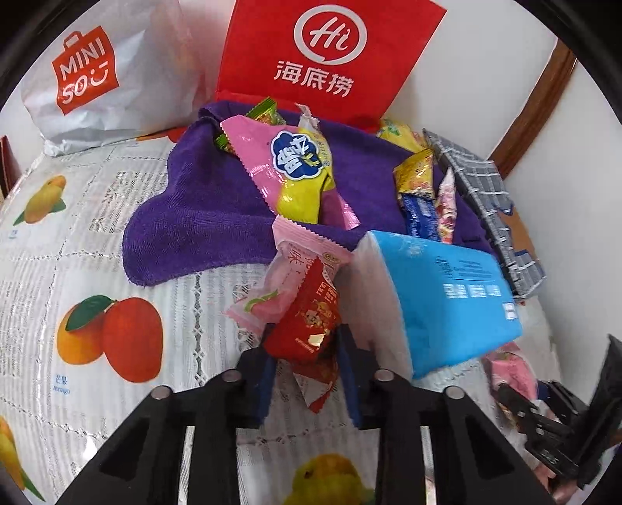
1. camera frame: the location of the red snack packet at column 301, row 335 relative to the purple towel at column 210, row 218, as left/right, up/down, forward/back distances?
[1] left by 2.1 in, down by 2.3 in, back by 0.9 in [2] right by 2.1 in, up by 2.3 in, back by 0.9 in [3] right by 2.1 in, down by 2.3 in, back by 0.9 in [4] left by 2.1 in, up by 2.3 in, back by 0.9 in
3
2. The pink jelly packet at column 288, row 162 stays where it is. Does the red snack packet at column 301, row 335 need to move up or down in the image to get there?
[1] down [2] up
2
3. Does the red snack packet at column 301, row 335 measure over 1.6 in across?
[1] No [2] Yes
1
